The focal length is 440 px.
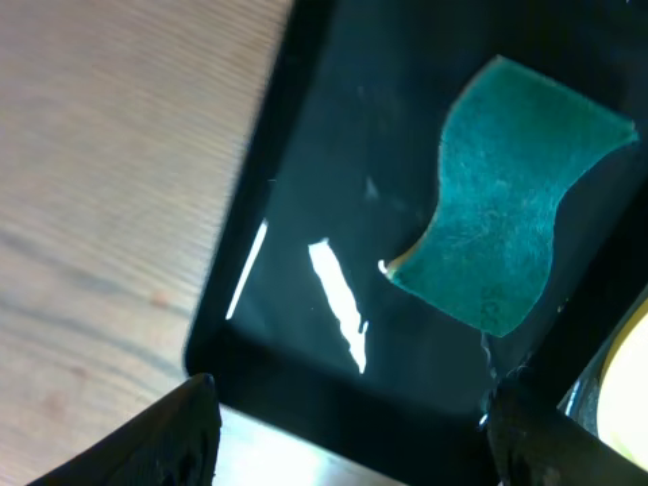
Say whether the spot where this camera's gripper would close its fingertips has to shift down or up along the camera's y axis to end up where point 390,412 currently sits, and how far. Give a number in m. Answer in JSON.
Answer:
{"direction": "down", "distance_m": 0.074}

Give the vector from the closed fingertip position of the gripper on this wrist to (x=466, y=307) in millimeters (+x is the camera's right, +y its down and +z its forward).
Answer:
(65, -2, 118)

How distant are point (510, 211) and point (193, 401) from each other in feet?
0.533

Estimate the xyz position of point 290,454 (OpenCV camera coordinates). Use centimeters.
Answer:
(-2.3, 14.8, 30.9)

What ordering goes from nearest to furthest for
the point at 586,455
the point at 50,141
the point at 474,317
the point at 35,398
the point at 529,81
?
the point at 586,455 < the point at 529,81 < the point at 474,317 < the point at 50,141 < the point at 35,398

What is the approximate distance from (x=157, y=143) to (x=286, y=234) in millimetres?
88

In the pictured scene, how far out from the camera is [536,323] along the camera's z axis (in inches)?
9.32

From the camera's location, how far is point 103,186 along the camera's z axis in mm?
267

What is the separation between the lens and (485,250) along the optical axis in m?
0.203

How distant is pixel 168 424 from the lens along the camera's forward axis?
0.074 m

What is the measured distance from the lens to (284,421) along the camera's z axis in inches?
9.91

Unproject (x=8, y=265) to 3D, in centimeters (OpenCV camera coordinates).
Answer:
(-20.7, 1.5, 30.1)

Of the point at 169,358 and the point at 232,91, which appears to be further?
the point at 169,358

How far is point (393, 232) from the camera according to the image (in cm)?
23.9

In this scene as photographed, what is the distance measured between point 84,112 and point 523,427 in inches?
10.56

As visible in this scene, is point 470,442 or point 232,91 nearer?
point 232,91

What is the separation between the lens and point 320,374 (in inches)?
10.91

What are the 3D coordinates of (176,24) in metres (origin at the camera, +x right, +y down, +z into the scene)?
(-0.075, -0.111, 0.228)

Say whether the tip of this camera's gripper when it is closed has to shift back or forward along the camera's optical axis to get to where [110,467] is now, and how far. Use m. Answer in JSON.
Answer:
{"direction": "back", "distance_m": 0.035}

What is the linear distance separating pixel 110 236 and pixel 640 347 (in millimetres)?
312

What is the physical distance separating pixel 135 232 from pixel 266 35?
14.0 centimetres

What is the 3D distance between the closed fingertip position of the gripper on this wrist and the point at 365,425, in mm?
192

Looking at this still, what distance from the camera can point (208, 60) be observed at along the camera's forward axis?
0.231 meters

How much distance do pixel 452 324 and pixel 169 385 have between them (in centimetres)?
19.7

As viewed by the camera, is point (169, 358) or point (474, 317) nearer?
point (474, 317)

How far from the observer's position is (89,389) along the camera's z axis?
325 mm

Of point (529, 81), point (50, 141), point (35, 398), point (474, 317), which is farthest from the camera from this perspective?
point (35, 398)
